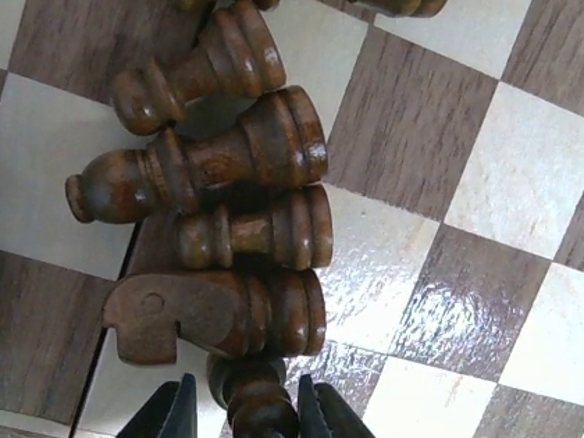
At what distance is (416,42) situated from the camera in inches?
4.18

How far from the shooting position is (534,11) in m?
0.112

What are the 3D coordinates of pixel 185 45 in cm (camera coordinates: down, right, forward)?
(-3.0, -1.9, 9.4)

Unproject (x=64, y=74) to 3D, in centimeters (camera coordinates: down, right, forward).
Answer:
(-2.5, -3.9, 9.0)

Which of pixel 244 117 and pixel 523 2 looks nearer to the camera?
pixel 244 117

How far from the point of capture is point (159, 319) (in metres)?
0.091

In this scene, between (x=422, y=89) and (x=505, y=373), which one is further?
(x=505, y=373)

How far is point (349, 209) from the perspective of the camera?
0.361ft

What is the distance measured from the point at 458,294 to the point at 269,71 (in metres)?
0.067

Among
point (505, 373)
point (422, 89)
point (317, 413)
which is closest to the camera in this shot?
point (317, 413)

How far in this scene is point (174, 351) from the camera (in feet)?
0.300

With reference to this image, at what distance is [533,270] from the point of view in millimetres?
125

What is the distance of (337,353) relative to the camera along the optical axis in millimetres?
116

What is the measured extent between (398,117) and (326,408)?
58mm

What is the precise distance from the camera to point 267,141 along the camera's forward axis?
0.285 feet

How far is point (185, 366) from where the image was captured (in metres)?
0.108

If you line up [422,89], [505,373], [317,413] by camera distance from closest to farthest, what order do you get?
[317,413], [422,89], [505,373]

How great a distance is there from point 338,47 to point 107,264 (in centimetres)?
5.9

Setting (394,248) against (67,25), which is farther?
(394,248)

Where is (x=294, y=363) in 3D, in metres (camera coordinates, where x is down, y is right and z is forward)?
(0.030, 0.000, 0.114)

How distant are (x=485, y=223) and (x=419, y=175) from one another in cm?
1.9

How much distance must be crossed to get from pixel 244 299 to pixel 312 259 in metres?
0.014
